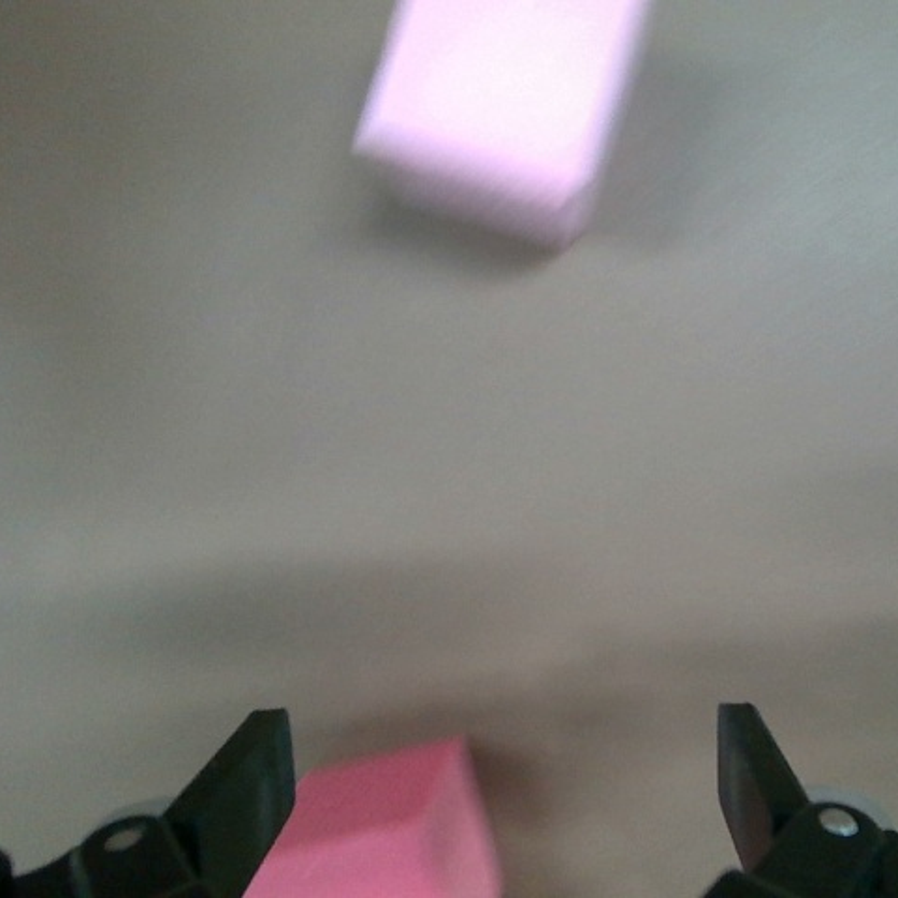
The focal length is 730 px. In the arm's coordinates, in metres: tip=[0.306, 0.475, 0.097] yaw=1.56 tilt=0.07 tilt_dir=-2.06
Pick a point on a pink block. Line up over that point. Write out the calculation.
Pink block: pixel (391, 824)
Going straight down, the gripper lands at: (539, 596)
Gap right in the image ~ -0.040 m
Gap up in the image ~ -0.054 m
Image right, in the arm's axes = (cos(yaw), sin(yaw)) = (cos(1.56), sin(1.56)) = (0.011, 1.000)
Image up, in the arm's axes = (-sin(yaw), cos(yaw)) = (-1.000, 0.011)
Move = gap right * image right + gap up * image up = -0.040 * (0.011, 1.000) + (-0.054) * (-1.000, 0.011) = (0.054, -0.041) m
Target = tip + move = (0.306, 0.475) + (0.054, -0.041) = (0.360, 0.434) m
Length of the move = sqrt(0.054**2 + (-0.041)**2) = 0.068 m
Already lined up (within 0.02 m)? 0.068 >= 0.02, so no
